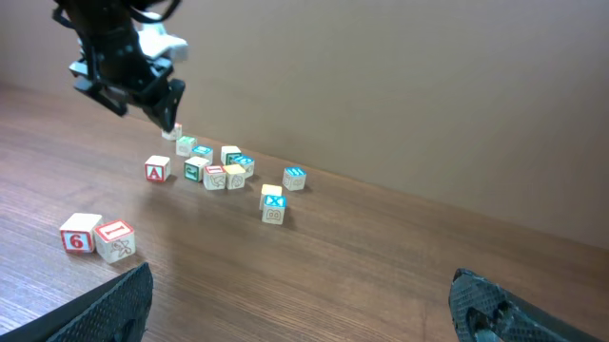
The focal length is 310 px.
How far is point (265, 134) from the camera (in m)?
0.663
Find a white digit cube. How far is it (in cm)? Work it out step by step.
Position in the image: (295, 175)
Endpoints: (294, 166), (294, 190)
Apparent size = 190 - 166 = 24 px
Real size ≈ 4.2 cm
Depth = focal length × real size / apparent size = 310 × 4.2 / 24 = 54.2 cm
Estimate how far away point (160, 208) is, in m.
0.429
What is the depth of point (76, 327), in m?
0.064
